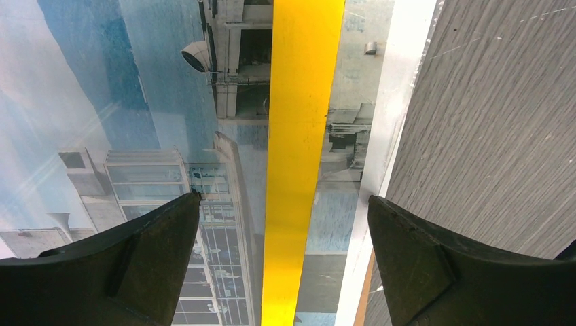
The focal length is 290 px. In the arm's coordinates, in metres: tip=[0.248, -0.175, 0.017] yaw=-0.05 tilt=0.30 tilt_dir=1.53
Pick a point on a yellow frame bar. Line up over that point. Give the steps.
Yellow frame bar: pixel (306, 20)
Where the gripper would land: (282, 200)
Gap right in the picture ≈ 0.008 m
Gap up in the picture ≈ 0.085 m
Picture right, in the arm's axes = (cos(yaw), sin(yaw)) = (cos(-0.05), sin(-0.05)) = (0.999, -0.050)
Picture up, in the arm's axes = (-sin(yaw), cos(yaw)) = (0.050, 0.999)
Move = gap right × picture right + gap up × picture up = 0.008 × (0.999, -0.050) + 0.085 × (0.050, 0.999) = (0.012, 0.085) m
Target = tip + move = (0.248, -0.175) + (0.012, 0.085) = (0.260, -0.090) m
Distance to move = √(0.012² + 0.085²) = 0.086 m
Lined up already (within 0.02 m)? 0.086 ≥ 0.02, so no
